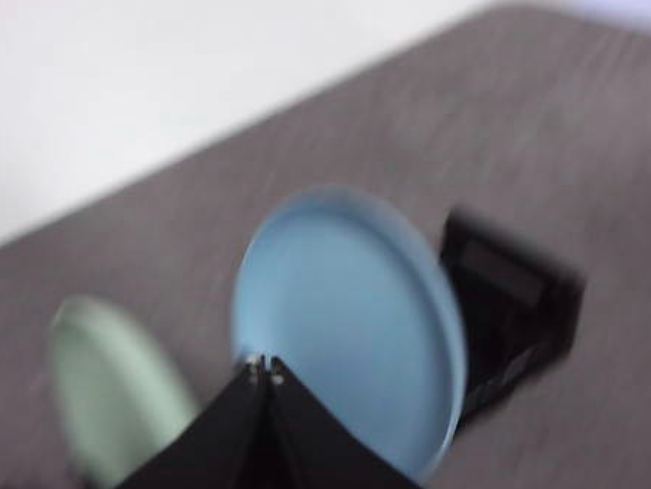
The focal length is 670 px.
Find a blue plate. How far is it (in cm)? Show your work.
Location: (344, 294)
Edges: (253, 239), (464, 387)
Size in the image = sqrt((464 - 253)^2 + (387 - 239)^2) = 258 px
Real size ≈ 17.9 cm
Distance = focal length * real size / size in the image = 670 * 17.9 / 258 = 46.5 cm
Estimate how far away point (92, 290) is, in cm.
66.1
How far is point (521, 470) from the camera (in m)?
0.454
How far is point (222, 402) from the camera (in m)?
0.109
